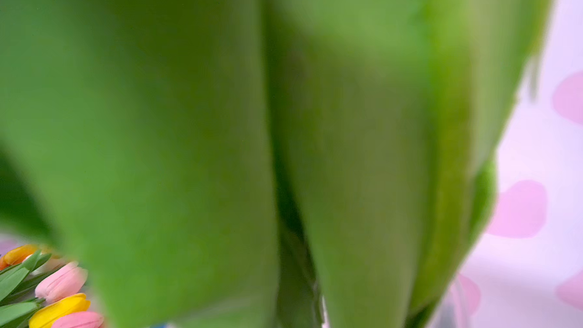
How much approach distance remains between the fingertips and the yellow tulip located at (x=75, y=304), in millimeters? 102
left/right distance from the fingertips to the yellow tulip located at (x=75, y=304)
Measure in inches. left: 10.4
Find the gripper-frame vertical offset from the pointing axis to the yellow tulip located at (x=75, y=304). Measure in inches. down: 5.5
